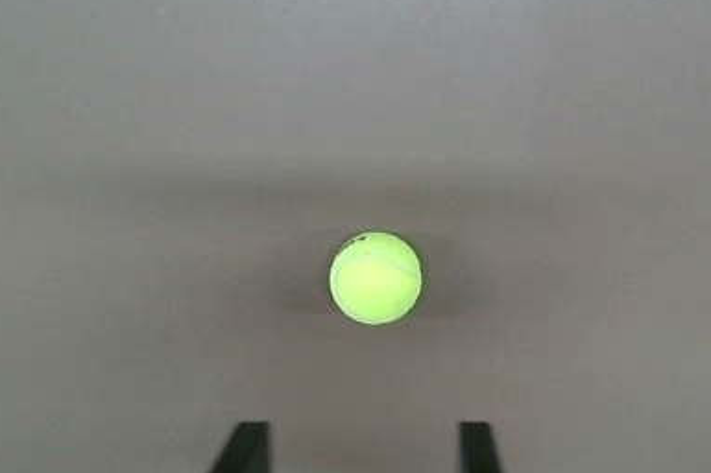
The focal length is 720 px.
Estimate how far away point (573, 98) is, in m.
0.52
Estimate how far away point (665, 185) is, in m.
0.54
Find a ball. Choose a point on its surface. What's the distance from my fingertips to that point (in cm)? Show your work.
Where the fingertips would meet: at (361, 459), depth: about 16.4 cm
Ball: at (377, 265), depth: about 49.3 cm
Forward = object depth - fingertip depth = 49.3 - 16.4 = 32.9 cm
Right of the fingertips: about -1.0 cm
Down from the fingertips: about -1.0 cm
Distance = sqrt(forward^2 + right^2 + down^2) = sqrt(32.9^2 + (-1.0)^2 + (-1.0)^2) = 32.9 cm
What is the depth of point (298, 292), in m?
0.55
